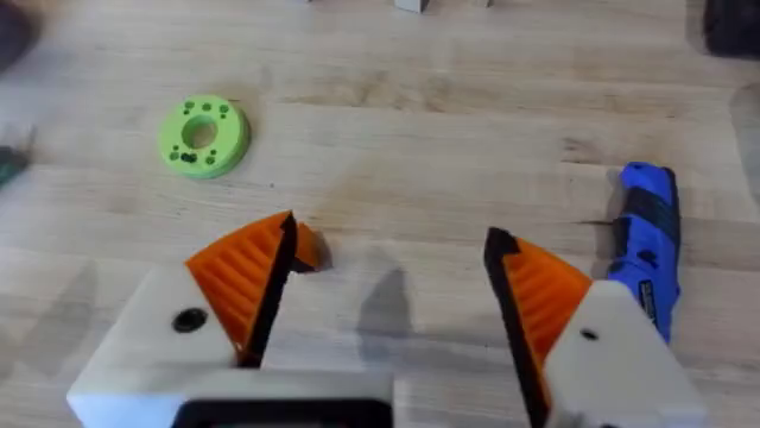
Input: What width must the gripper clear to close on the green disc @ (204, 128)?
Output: Around 9.1 centimetres.
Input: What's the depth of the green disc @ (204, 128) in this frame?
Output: Around 46.1 centimetres.
